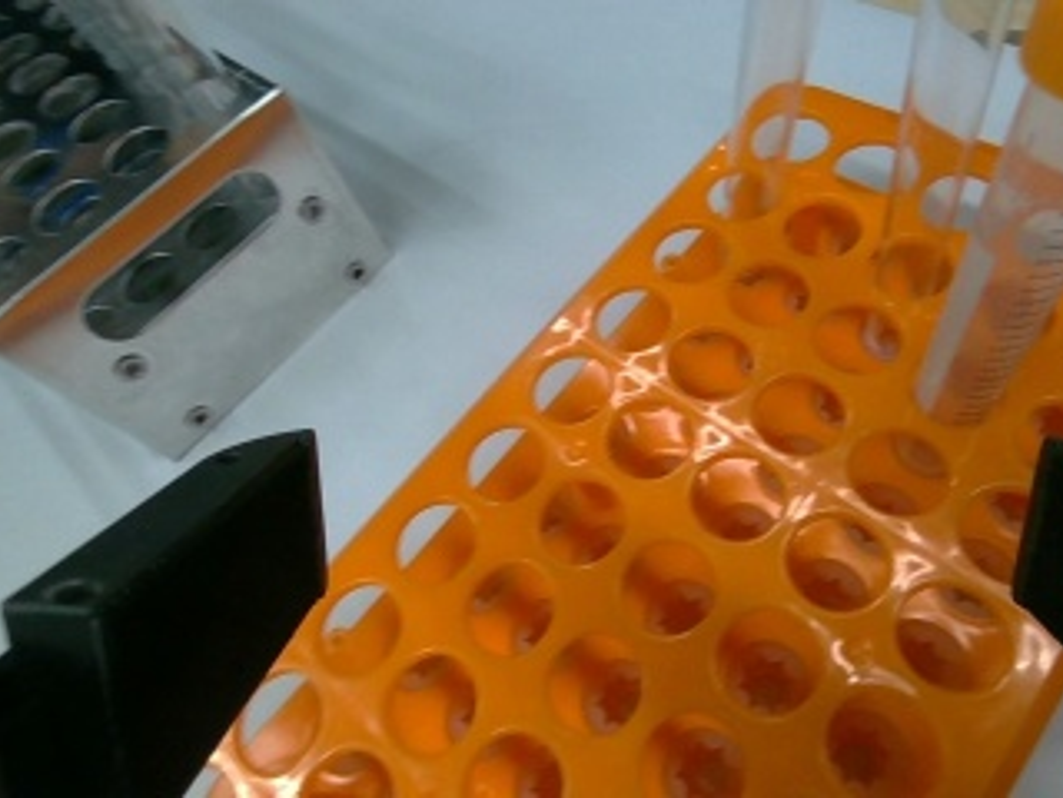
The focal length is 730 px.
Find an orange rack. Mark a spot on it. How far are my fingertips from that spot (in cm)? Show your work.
Where the fingertips would meet: at (651, 440), depth ≈ 11.2 cm
Orange rack: at (666, 603), depth ≈ 14.1 cm
Ahead = object depth - fingertip depth = 14.1 - 11.2 = 2.9 cm
Right of the fingertips ≈ 0.5 cm
Down from the fingertips ≈ 3.3 cm
Total distance = sqrt(ahead^2 + right^2 + down^2) = sqrt(2.9^2 + 0.5^2 + 3.3^2) = 4.4 cm
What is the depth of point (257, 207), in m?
0.221
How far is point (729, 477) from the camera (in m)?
0.148
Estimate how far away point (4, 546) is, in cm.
23.6
